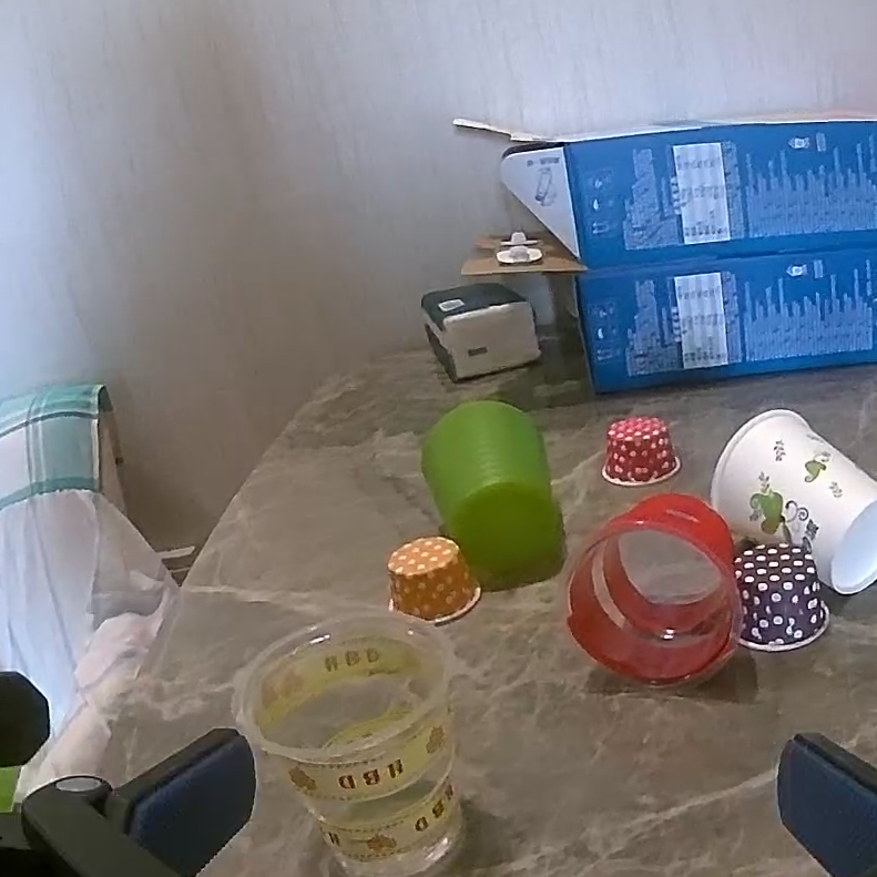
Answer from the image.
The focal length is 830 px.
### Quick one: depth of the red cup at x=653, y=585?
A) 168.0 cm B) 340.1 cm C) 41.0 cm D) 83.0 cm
C) 41.0 cm

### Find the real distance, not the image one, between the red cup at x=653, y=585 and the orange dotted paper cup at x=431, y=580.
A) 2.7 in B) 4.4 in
B) 4.4 in

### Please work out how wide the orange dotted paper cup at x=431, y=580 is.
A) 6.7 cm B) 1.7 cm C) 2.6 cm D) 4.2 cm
D) 4.2 cm

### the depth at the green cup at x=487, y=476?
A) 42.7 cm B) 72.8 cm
A) 42.7 cm

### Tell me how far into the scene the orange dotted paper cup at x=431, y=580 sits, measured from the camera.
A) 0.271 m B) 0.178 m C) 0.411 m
C) 0.411 m

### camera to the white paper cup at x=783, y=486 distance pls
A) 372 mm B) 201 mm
A) 372 mm

